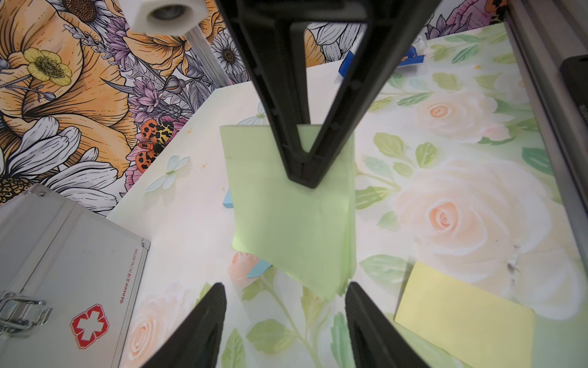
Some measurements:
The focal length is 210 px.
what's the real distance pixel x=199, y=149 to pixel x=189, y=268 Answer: about 284 millimeters
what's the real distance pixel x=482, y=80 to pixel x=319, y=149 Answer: about 351 millimeters
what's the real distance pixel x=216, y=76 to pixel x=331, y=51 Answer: about 414 millimeters
